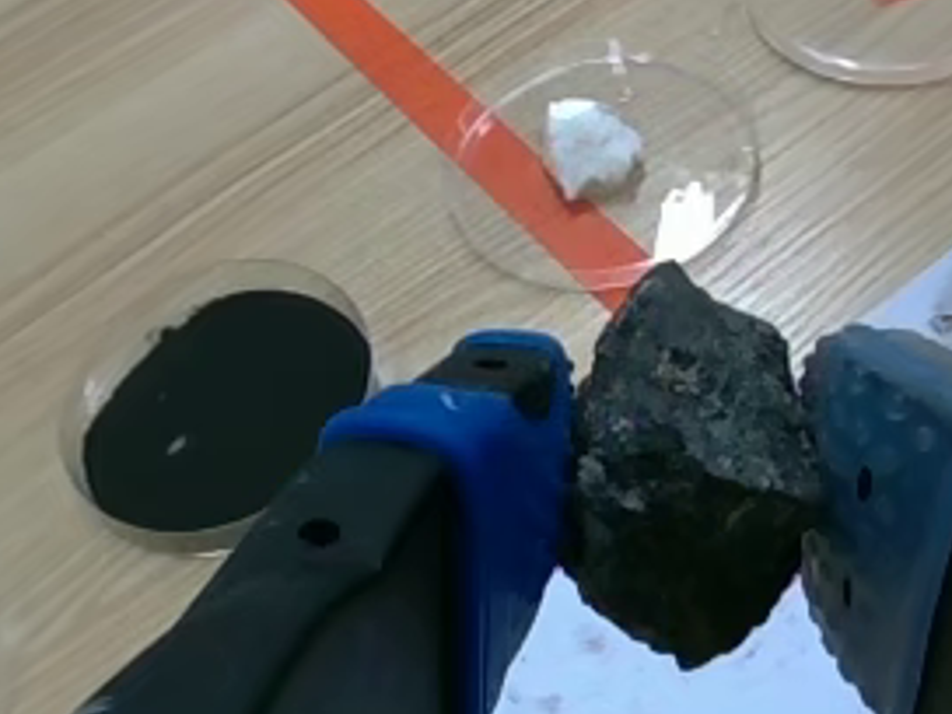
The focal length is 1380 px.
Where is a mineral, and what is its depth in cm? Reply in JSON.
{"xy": [687, 421], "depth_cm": 14.1}
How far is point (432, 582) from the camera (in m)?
0.11
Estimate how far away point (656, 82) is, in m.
0.42
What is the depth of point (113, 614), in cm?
35.0
